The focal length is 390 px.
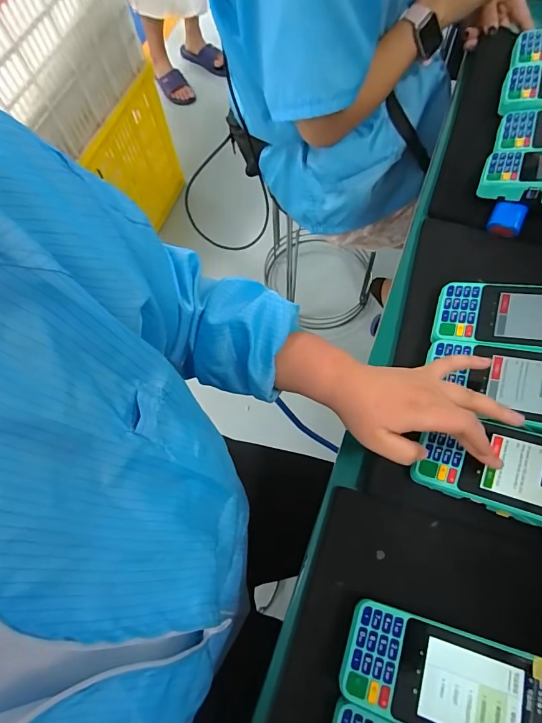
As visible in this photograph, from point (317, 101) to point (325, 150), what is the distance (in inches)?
6.74

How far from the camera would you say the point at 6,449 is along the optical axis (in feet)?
0.533

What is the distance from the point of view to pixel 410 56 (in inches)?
23.49

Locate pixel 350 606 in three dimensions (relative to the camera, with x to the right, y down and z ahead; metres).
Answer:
(0.070, 0.218, 0.320)

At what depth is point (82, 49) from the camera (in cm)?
104.2

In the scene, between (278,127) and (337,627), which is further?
(278,127)

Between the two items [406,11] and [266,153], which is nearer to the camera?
[406,11]

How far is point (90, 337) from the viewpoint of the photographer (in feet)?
0.659

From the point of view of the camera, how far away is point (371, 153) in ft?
2.163

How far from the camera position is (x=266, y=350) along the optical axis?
0.345 m

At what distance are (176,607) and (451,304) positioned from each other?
37.6cm

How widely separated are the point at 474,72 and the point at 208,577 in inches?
29.23

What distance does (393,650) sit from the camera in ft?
0.905

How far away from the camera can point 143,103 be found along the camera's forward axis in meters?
1.376

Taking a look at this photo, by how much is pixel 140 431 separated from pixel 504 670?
1.005 feet

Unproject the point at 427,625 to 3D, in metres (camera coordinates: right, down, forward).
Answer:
(0.124, 0.209, 0.280)

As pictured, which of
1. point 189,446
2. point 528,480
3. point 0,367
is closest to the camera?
point 0,367

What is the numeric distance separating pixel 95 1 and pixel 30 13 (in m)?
0.201

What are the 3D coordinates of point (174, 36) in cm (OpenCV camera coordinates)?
(-42.5, -144.3, 195.3)

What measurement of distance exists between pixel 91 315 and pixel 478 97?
2.082 feet

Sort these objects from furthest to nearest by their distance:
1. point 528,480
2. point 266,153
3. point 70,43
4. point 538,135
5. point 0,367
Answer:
point 70,43 > point 266,153 > point 538,135 > point 528,480 > point 0,367

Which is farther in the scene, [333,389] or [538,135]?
[538,135]

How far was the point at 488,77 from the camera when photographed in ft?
1.904
